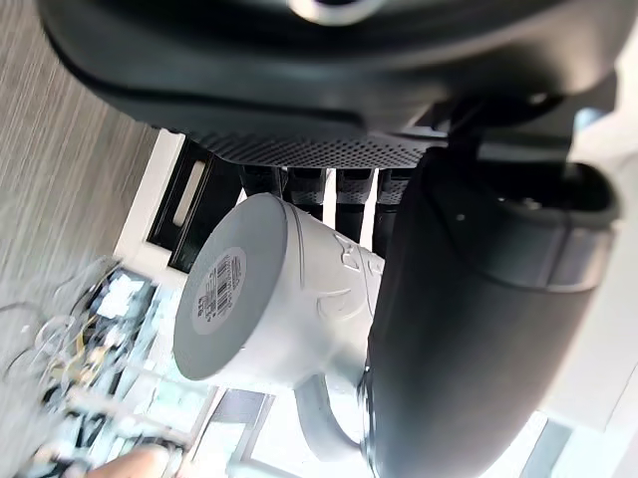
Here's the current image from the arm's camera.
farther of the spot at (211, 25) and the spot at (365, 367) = spot at (365, 367)
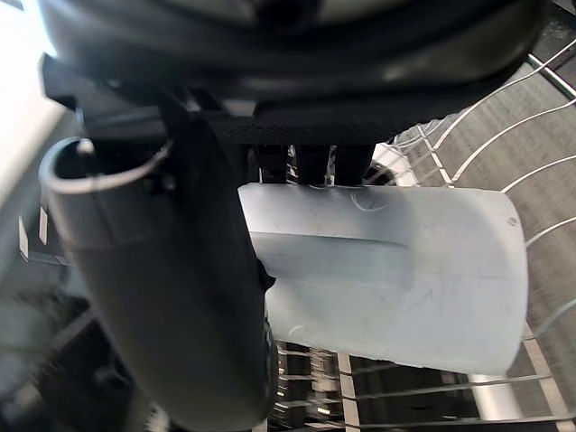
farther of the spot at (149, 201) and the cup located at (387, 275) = cup located at (387, 275)
